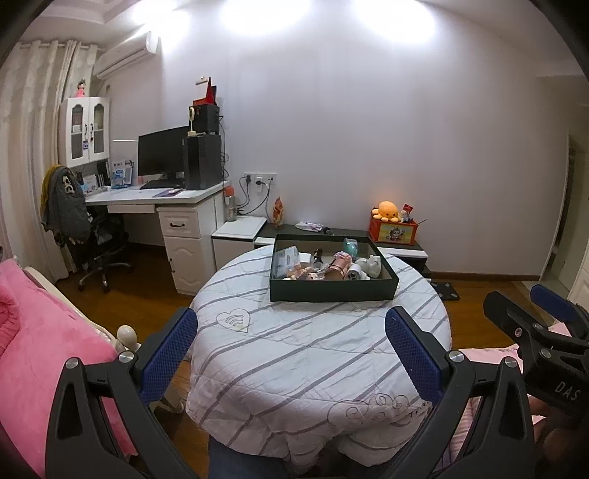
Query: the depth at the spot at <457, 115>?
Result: 120.2 cm
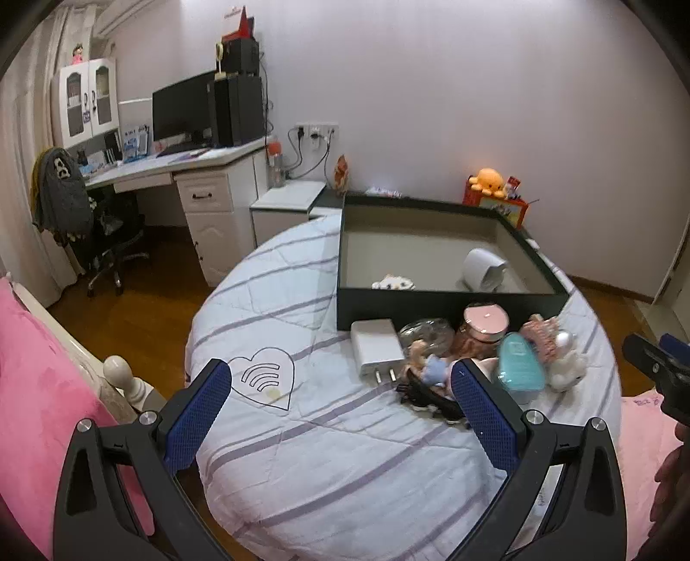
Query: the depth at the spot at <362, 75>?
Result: 104.4 cm
